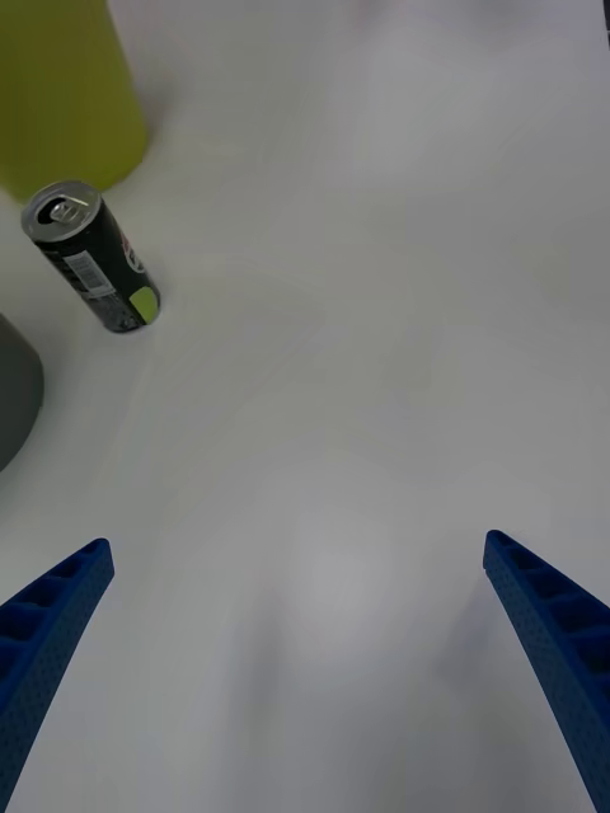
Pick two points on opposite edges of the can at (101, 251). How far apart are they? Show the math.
Actual size: about 4.9 cm
Opposite edges: (66, 281), (123, 234)
Size in pixels = sqrt((123 - 66)^2 + (281 - 234)^2) = 74 px
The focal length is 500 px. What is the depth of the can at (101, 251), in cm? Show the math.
Distance = focal length * actual size / size in pixels = 500 * 4.9 / 74 = 33.1 cm
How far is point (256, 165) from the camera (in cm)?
45.1
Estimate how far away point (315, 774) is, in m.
0.252
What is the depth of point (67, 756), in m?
0.272
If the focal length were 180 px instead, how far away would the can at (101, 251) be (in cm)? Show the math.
Distance = focal length * actual size / size in pixels = 180 * 4.9 / 74 = 11.9 cm
